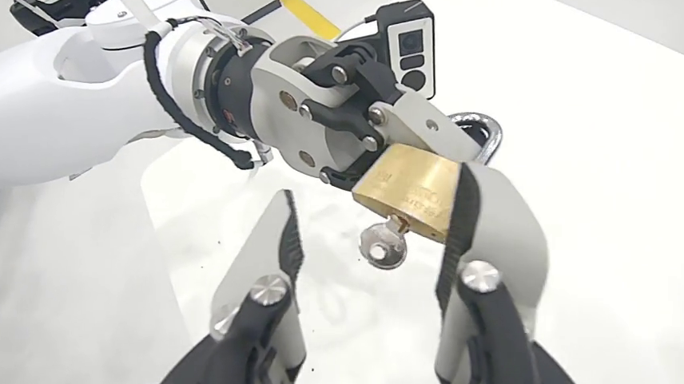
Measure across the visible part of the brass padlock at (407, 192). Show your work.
Physical size ≈ 3.2 cm
Endpoints: (397, 219), (424, 150)
Size in pixels = √((424 - 397)² + (219 - 150)²) = 74 px
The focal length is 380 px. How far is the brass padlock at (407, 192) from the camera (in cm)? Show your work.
Depth = focal length · physical size / size in pixels = 380 · 3.2 / 74 = 16.4 cm
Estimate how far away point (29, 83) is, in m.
0.230
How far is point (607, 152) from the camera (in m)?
0.362
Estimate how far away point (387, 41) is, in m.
0.255
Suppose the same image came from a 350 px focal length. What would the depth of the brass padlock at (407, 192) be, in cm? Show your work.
Depth = focal length · physical size / size in pixels = 350 · 3.2 / 74 = 15.1 cm
